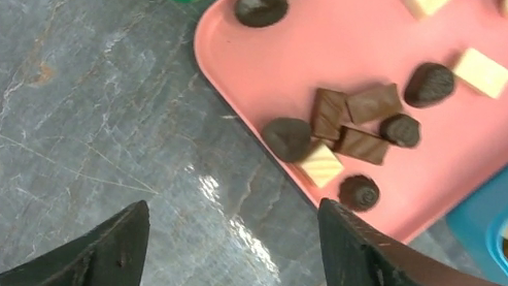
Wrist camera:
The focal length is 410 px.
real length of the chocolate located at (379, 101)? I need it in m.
0.03 m

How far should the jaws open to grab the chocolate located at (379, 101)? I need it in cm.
2 cm

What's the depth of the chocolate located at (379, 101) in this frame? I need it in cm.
28 cm

